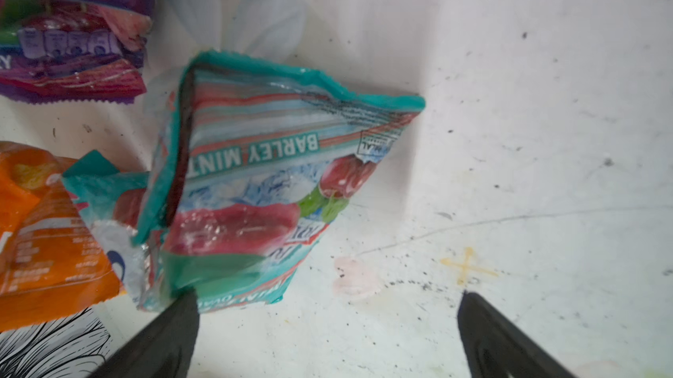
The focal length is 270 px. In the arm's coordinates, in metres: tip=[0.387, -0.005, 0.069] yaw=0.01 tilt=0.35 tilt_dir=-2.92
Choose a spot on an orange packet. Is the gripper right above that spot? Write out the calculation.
Orange packet: at (17, 234)
Spot straight below the gripper: (361, 204)
Offset right in the image ≈ -0.136 m
Offset up in the image ≈ 0.005 m, ignoring height (the point only appears below the landing spot because of the viewpoint)
Image right, in the arm's axes = (cos(yaw), sin(yaw)) = (cos(0.01), sin(0.01)) = (1.000, 0.010)
Image up, in the arm's axes = (-sin(yaw), cos(yaw)) = (-0.010, 1.000)
Move = offset right × image right + offset up × image up = -0.136 × (1.000, 0.010) + 0.005 × (-0.010, 1.000) = (-0.136, 0.004) m
Target = tip + move = (0.387, -0.005) + (-0.136, 0.004) = (0.251, -0.001) m
Length of the move = √((-0.136)² + 0.004²) = 0.136 m
Lined up (within 0.02 m)? 0.136 ≥ 0.02, so no
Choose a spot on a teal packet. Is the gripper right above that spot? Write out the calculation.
Teal packet: at (269, 184)
Spot straight below the gripper: (361, 204)
Offset right in the image ≈ -0.020 m
Offset up in the image ≈ 0.042 m
Image right, in the arm's axes = (cos(yaw), sin(yaw)) = (cos(0.01), sin(0.01)) = (1.000, 0.010)
Image up, in the arm's axes = (-sin(yaw), cos(yaw)) = (-0.010, 1.000)
Move = offset right × image right + offset up × image up = -0.020 × (1.000, 0.010) + 0.042 × (-0.010, 1.000) = (-0.020, 0.042) m
Target = tip + move = (0.387, -0.005) + (-0.020, 0.042) = (0.367, 0.037) m
Length of the move = √((-0.020)² + 0.042²) = 0.047 m
Lined up (within 0.02 m)? 0.047 ≥ 0.02, so no
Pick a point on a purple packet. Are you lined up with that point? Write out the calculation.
Purple packet: at (49, 8)
Spot straight below the gripper: (361, 204)
Offset right in the image ≈ -0.125 m
Offset up in the image ≈ 0.085 m
Image right, in the arm's axes = (cos(yaw), sin(yaw)) = (cos(0.01), sin(0.01)) = (1.000, 0.010)
Image up, in the arm's axes = (-sin(yaw), cos(yaw)) = (-0.010, 1.000)
Move = offset right × image right + offset up × image up = -0.125 × (1.000, 0.010) + 0.085 × (-0.010, 1.000) = (-0.126, 0.084) m
Target = tip + move = (0.387, -0.005) + (-0.126, 0.084) = (0.261, 0.079) m
Length of the move = √((-0.126)² + 0.084²) = 0.151 m
Lined up (within 0.02 m)? 0.151 ≥ 0.02, so no
